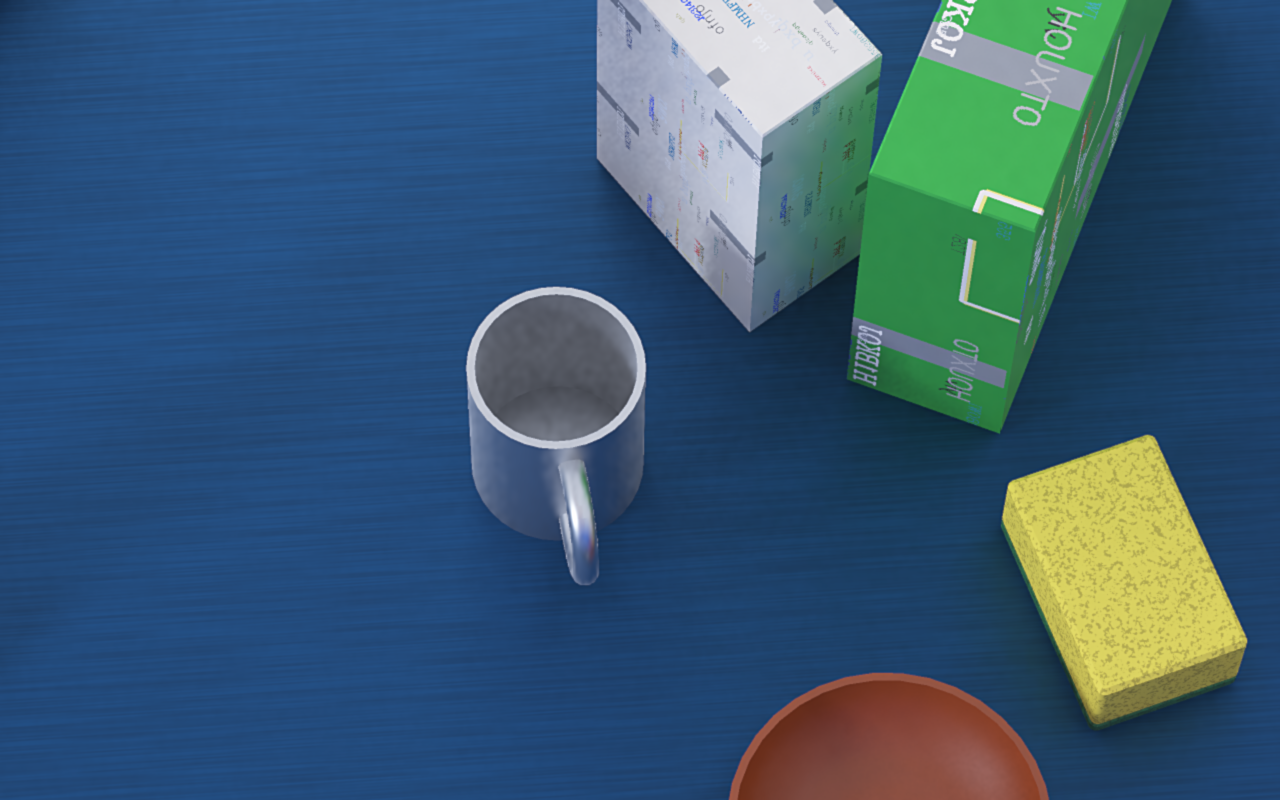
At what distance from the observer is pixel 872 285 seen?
187.2 centimetres

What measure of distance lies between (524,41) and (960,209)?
287 mm

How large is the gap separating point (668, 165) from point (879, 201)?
137 mm

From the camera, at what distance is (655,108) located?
74.60 inches

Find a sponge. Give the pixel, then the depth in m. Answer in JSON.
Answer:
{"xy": [1122, 582], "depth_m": 1.874}

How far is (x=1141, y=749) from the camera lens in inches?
74.33

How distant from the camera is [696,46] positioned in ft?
6.00

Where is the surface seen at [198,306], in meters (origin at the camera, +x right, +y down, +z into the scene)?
(-0.175, -0.037, 1.964)

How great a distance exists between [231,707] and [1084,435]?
349 millimetres

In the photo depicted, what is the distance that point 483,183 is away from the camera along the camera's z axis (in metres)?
1.99

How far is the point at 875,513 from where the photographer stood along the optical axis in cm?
192.9

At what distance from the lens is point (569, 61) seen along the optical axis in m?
2.01

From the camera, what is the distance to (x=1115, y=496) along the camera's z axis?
188.9cm

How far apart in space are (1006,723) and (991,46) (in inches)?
10.00

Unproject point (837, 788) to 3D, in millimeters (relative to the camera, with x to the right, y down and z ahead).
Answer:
(75, 147, 1876)
